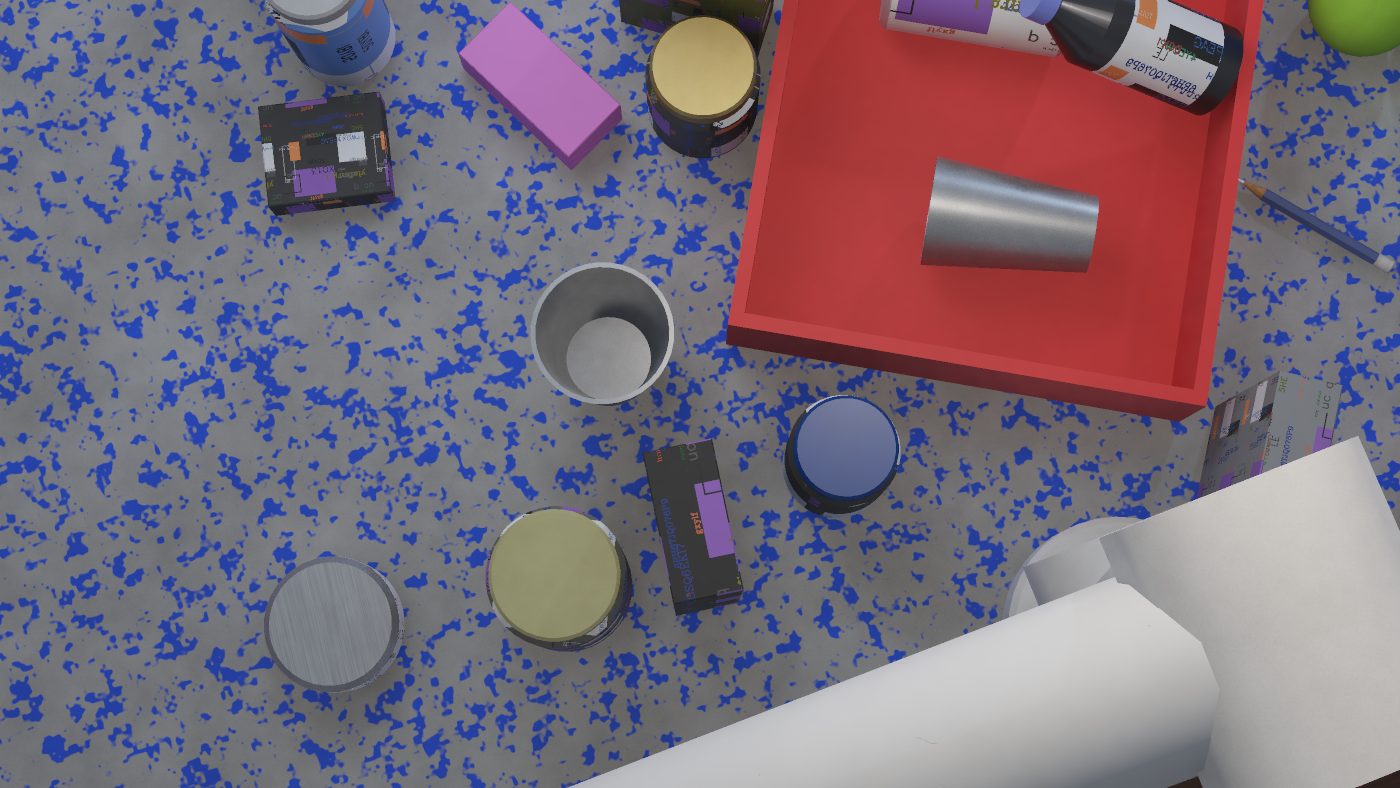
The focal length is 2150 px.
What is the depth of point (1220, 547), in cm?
79.5
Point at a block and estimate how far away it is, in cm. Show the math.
Pixel: (540, 86)
Opposite edges: (481, 30), (599, 141)
Size in the image = sqrt((599 - 481)**2 + (141 - 30)**2) = 162 px
Actual size ~ 10.5 cm
Depth = focal length * actual size / size in the image = 2150 * 10.5 / 162 = 139.4 cm
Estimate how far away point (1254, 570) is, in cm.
79.0
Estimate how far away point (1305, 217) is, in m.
1.412
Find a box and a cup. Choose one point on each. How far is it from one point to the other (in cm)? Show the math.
Box: at (693, 526), depth ~ 121.8 cm
Cup: at (602, 333), depth ~ 140.4 cm
Difference across the image ~ 12.9 cm
Depth difference = 140.4 - 121.8 = 18.6 cm
Distance = sqrt(difference across the image**2 + depth difference**2) = sqrt(12.9**2 + 18.6**2) = 22.6 cm
